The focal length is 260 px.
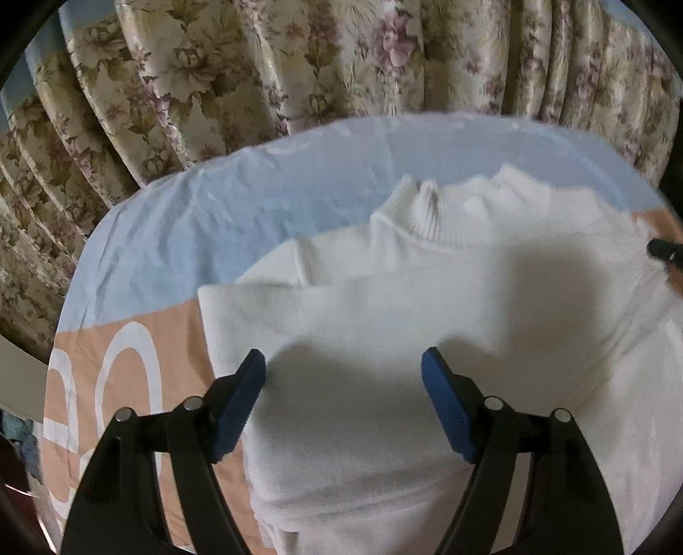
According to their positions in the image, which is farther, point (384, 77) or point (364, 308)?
point (384, 77)

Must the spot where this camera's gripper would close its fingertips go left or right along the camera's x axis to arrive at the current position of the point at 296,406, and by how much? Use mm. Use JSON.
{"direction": "left", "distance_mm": 23}

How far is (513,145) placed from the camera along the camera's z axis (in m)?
0.254

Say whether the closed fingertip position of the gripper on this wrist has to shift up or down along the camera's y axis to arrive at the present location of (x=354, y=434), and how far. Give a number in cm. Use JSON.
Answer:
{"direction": "down", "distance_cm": 4.0}

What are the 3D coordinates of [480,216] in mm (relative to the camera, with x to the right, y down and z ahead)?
(112, -52, 188)

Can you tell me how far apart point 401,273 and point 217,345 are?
0.122m

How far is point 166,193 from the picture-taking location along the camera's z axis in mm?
272

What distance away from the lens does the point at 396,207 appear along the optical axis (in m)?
0.196

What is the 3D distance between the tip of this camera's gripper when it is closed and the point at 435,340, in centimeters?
5.3

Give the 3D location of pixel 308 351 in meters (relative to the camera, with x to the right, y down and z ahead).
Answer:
(-0.018, 0.038, 0.137)

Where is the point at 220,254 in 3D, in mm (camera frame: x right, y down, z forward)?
(-104, -22, 207)

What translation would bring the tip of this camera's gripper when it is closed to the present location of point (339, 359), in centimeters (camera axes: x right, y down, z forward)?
(-0.1, 0.7, 0.4)

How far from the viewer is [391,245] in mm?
178

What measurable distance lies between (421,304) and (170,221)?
269mm

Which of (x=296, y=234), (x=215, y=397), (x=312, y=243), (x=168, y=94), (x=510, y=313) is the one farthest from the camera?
(x=168, y=94)

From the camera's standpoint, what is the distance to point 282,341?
140mm

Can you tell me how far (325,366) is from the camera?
132 mm

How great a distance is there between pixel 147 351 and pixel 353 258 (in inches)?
7.07

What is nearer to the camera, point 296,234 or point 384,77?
point 296,234

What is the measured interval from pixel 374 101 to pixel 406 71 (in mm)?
113

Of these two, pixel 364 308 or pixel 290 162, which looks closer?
pixel 364 308

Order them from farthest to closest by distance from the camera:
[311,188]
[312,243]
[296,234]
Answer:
[311,188] → [296,234] → [312,243]

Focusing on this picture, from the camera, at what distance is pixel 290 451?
108 millimetres

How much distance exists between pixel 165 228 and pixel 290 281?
18.3 centimetres

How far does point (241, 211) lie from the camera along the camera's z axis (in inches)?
9.21

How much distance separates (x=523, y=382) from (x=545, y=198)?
0.185 m

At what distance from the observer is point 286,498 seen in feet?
0.311
